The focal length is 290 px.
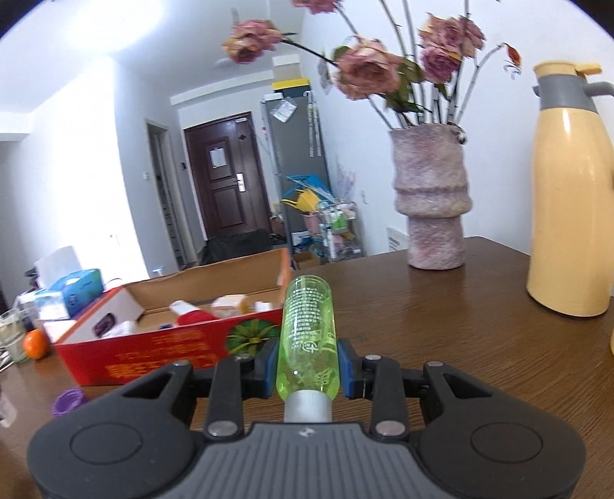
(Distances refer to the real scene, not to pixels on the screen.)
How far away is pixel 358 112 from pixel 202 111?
3511 mm

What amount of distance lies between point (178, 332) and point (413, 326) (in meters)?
0.254

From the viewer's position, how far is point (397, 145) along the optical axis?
0.397m

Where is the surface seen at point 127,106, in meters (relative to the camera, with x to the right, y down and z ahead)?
(-1.921, -1.815, 2.164)

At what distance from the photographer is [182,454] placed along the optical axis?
44 millimetres

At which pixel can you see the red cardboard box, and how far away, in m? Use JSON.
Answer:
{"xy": [173, 345], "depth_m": 0.261}

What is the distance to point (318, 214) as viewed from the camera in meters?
2.135

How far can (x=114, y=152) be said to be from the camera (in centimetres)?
203.4

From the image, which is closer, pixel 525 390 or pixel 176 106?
pixel 525 390

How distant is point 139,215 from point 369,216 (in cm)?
219.8

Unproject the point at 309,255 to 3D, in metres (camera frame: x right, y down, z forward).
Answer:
(0.011, -0.183, 2.338)

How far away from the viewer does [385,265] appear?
50.8cm

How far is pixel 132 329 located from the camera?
1.105 ft

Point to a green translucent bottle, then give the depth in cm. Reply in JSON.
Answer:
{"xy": [307, 338], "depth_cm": 12.9}

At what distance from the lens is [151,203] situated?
2765 millimetres

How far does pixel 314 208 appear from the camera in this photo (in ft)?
7.699

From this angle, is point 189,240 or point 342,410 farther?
point 189,240

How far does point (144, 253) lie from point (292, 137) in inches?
73.93

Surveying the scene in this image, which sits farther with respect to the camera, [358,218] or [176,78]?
[176,78]
